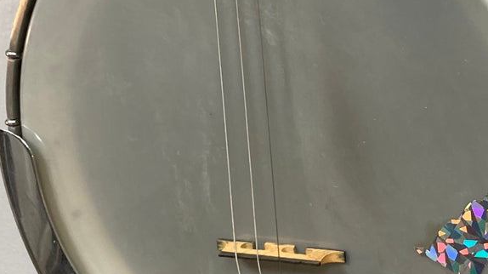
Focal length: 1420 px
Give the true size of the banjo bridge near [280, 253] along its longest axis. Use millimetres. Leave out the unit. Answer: 67
